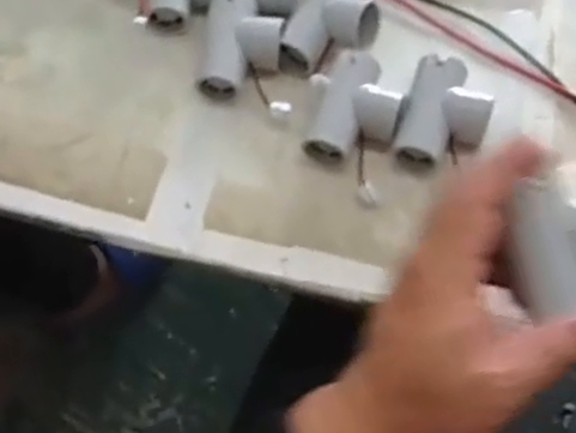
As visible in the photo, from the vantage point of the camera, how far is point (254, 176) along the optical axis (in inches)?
20.80

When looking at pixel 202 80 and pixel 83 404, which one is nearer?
pixel 202 80

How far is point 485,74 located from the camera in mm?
552

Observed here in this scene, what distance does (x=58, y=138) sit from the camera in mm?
544

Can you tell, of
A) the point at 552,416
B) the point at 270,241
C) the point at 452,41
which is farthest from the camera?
the point at 552,416

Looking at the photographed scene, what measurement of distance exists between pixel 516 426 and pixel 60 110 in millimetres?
899

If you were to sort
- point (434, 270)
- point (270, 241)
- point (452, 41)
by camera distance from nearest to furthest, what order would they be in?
point (434, 270) → point (270, 241) → point (452, 41)

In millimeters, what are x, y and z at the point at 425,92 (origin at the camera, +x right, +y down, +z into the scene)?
(90, -81, 517)

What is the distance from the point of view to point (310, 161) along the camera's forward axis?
529 millimetres

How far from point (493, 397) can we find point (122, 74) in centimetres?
34.7

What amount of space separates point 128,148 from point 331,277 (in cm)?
16.5

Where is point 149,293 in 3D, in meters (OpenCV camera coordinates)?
(-0.222, 0.123, 1.254)

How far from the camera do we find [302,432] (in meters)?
0.373

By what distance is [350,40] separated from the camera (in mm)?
539

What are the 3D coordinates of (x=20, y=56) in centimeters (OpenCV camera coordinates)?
(-19.6, -11.7, 57.7)

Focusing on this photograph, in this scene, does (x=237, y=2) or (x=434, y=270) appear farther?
(x=237, y=2)

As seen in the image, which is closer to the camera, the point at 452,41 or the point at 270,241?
the point at 270,241

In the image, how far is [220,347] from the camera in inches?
49.22

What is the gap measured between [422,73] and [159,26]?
19.3cm

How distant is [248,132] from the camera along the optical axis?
53.8 centimetres

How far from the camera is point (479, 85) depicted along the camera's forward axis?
548 millimetres

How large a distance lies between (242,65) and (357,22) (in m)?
0.084
